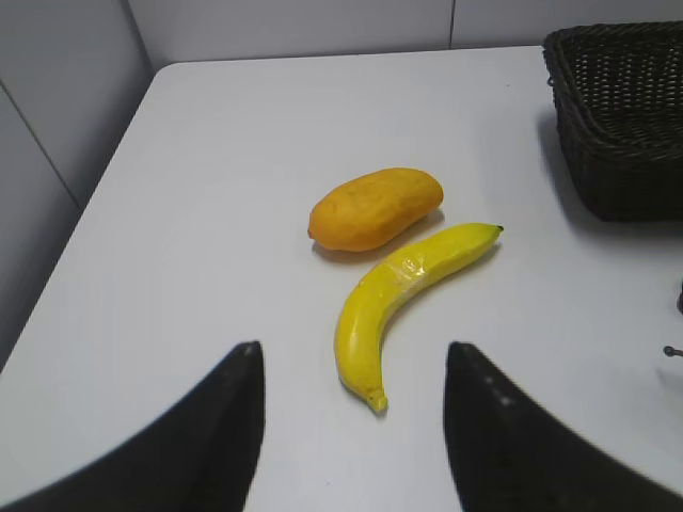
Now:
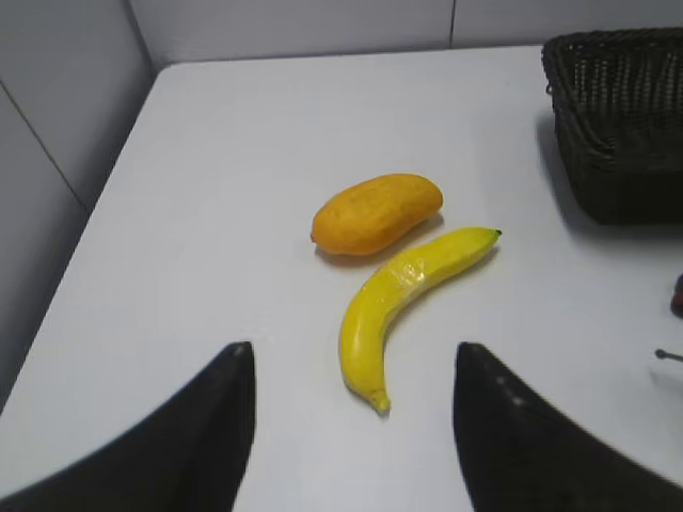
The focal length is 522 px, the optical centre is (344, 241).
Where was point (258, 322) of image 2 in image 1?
hidden
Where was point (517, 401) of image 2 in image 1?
on the gripper
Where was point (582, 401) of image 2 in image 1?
hidden
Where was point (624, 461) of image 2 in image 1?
on the gripper
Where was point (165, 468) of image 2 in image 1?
on the gripper
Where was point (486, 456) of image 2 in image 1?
on the gripper
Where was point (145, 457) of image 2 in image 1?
on the gripper
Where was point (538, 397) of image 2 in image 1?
on the gripper
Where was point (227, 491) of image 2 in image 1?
on the gripper
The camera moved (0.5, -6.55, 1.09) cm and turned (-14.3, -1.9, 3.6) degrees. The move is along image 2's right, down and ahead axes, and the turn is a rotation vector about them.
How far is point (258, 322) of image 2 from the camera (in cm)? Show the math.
Match in image 1: hidden, so can't triangulate
Depth ≈ 40.8 cm
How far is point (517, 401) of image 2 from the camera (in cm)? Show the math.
Match in image 1: it moves with the camera, so can't triangulate
Depth ≈ 9.0 cm
